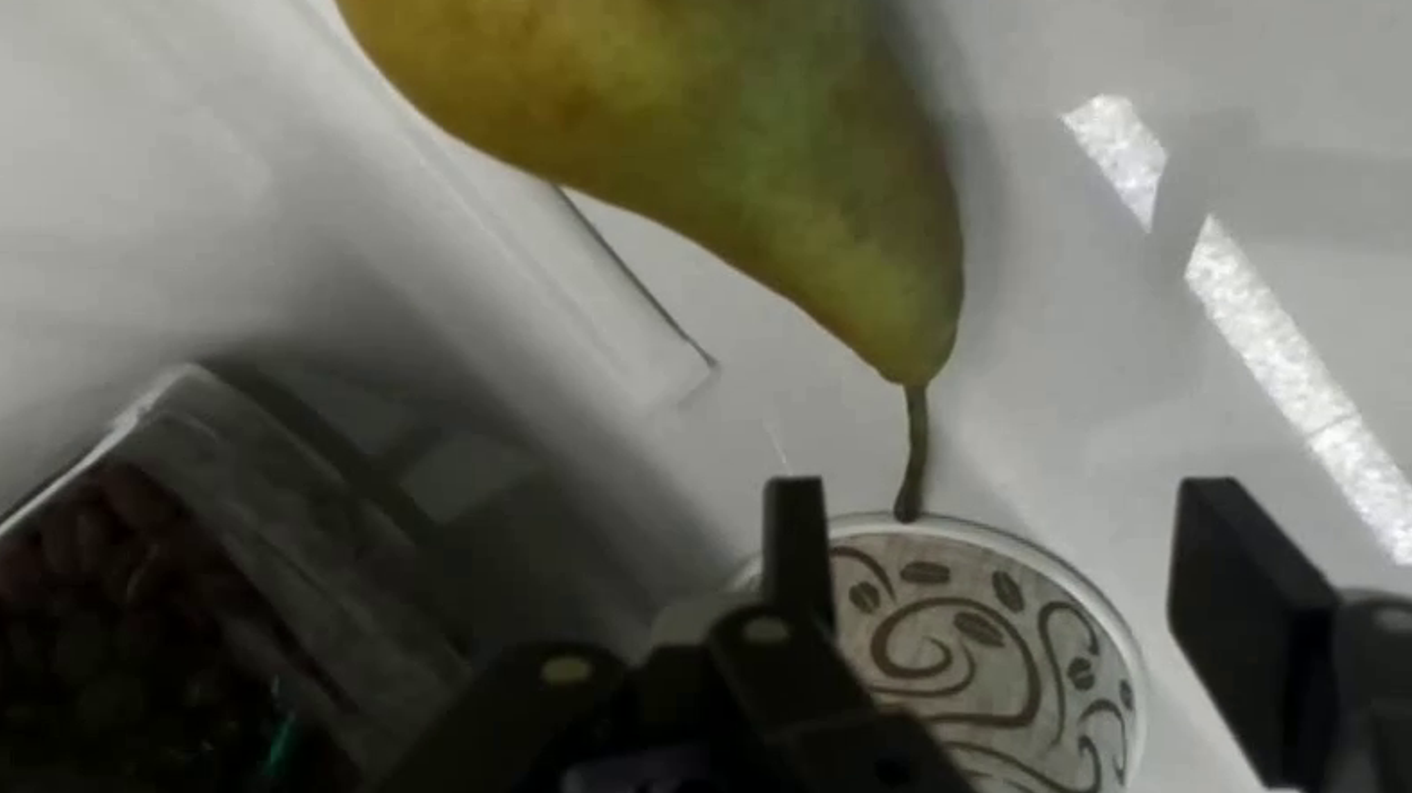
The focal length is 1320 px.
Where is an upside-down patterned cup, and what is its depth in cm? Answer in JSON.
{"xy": [975, 661], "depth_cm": 21.4}
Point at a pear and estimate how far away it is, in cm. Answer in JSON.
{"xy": [686, 15], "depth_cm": 14.5}
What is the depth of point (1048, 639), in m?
0.224
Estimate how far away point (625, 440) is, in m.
0.244
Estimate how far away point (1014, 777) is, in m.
0.199
